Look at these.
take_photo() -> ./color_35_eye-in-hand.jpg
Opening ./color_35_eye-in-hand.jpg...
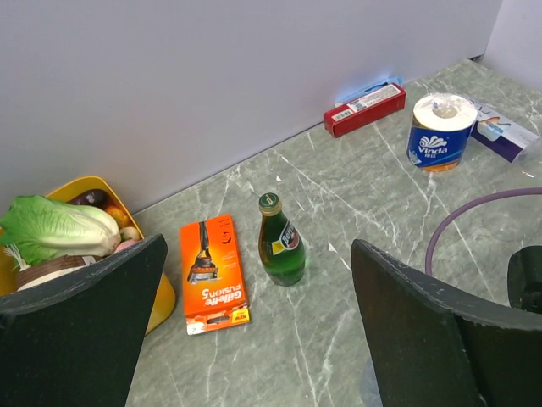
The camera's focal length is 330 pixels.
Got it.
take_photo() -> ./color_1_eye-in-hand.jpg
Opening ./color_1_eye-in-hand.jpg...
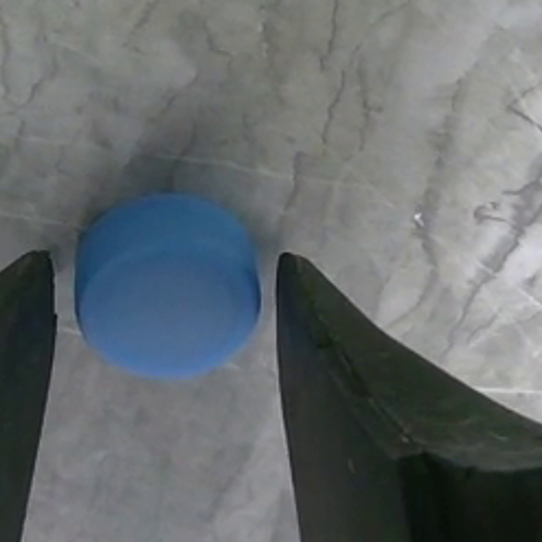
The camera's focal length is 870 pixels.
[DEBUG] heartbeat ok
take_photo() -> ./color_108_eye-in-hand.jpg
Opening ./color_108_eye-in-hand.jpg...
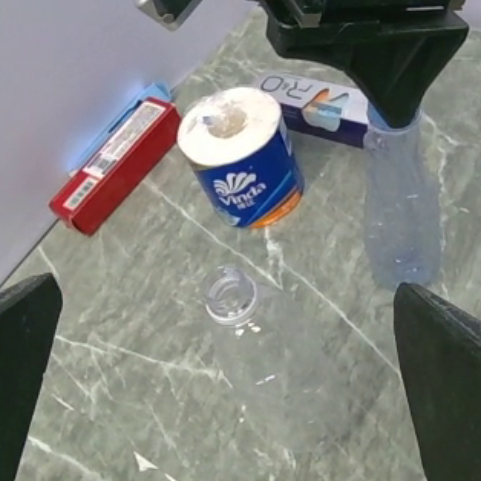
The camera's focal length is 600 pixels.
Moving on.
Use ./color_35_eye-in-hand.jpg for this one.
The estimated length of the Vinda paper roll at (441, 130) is 0.14 metres.
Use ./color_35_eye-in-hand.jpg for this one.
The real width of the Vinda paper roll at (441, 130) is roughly 0.10 metres.
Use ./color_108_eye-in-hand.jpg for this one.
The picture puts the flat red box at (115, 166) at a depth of 0.69 metres.
